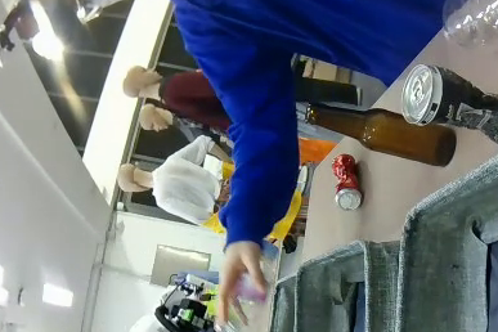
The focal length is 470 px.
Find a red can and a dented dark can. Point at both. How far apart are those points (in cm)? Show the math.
Red can: at (345, 183), depth ≈ 90.8 cm
Dented dark can: at (465, 101), depth ≈ 38.2 cm
Gap across the image ≈ 5.2 cm
Depth gap = 90.8 − 38.2 = 52.6 cm
Straight-line distance = √(gap across the image² + depth gap²) = √(5.2² + 52.6²) = 52.9 cm
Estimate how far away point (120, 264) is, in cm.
525.0
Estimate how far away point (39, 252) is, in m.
3.66
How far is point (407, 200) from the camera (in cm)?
69.2
